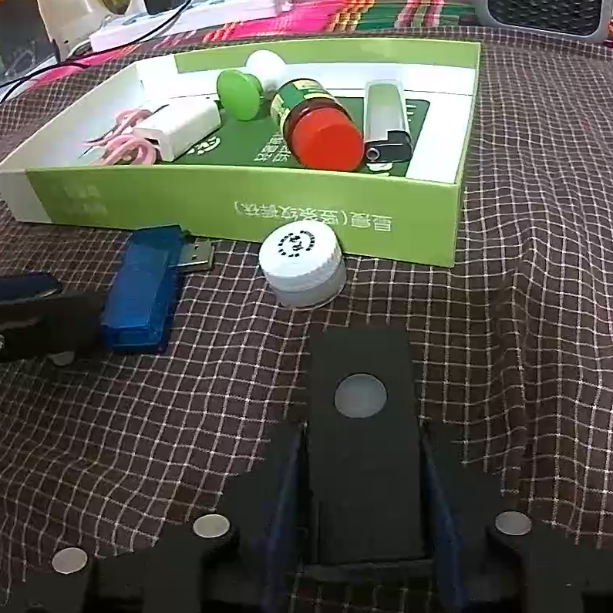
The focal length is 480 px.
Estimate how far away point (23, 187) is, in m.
0.191
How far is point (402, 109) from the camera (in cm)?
22.0
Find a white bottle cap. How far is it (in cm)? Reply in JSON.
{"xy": [301, 259], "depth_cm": 14.9}
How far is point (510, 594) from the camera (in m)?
0.064
